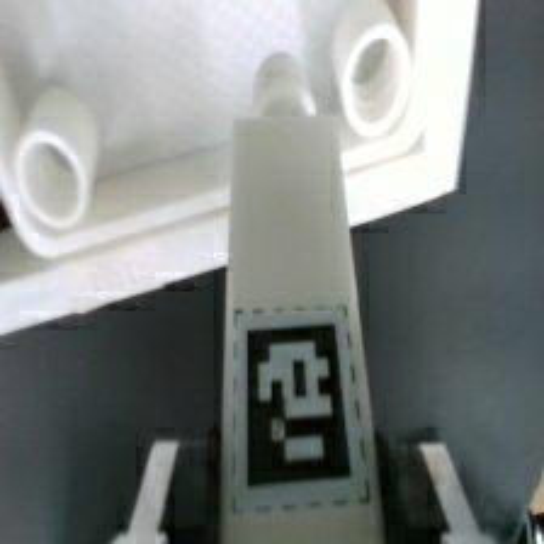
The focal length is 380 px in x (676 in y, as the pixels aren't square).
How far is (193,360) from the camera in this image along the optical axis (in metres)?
0.294

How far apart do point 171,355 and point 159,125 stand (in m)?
0.112

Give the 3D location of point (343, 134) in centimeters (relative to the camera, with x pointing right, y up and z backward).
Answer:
(3.7, 4.1, -21.1)

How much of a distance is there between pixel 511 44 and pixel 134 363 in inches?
10.82

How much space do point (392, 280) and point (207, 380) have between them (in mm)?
148

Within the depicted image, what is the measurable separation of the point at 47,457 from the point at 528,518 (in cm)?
52.3

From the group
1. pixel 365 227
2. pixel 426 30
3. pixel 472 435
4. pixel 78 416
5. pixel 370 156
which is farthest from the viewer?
pixel 472 435

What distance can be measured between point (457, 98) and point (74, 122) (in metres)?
0.197

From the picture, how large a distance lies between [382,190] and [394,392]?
15.3 centimetres

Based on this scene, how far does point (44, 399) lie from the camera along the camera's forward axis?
11.56 inches

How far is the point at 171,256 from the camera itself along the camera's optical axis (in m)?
0.218

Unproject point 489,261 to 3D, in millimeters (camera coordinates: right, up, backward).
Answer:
(158, 3, -286)

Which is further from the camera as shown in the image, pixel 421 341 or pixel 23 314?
pixel 421 341

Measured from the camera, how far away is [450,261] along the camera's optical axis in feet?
0.924

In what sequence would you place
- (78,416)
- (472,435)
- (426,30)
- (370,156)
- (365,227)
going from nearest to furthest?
(426,30), (370,156), (365,227), (78,416), (472,435)

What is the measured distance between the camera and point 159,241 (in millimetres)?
213

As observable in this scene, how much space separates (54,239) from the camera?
0.678 feet

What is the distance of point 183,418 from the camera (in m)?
0.319

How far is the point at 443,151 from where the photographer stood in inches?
8.24

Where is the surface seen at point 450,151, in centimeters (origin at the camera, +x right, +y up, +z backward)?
(9.5, 3.6, -21.0)

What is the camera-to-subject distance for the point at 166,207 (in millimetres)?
206

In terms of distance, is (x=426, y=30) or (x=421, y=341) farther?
(x=421, y=341)
